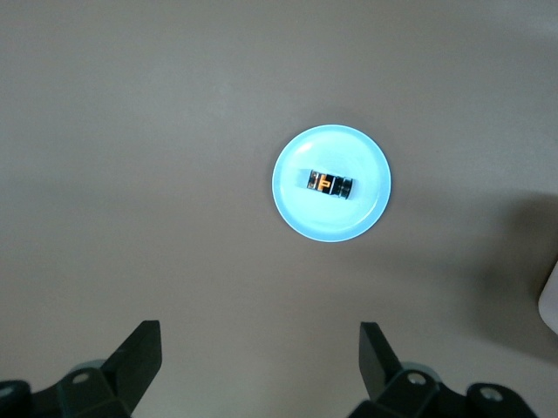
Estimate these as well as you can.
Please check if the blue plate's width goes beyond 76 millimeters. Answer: Yep
